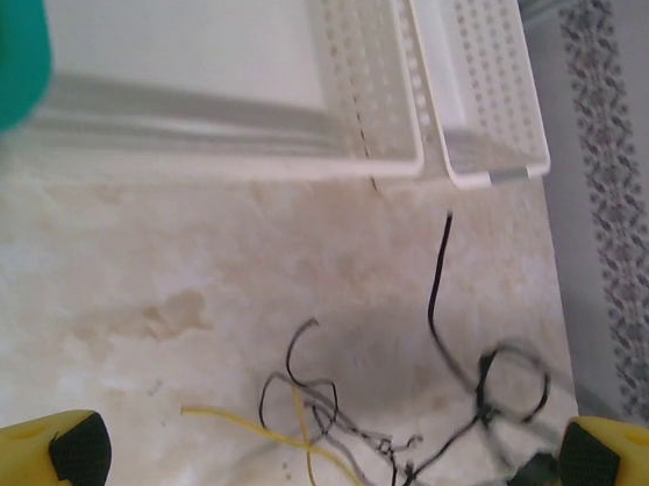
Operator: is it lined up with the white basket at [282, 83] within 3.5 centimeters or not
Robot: no
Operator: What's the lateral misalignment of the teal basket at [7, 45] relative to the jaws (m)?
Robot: 0.102 meters left
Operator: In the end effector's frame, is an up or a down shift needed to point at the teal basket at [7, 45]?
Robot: up
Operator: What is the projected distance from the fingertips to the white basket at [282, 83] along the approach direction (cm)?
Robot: 30.9 centimeters
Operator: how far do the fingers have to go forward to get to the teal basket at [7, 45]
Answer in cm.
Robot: 8.7 centimeters
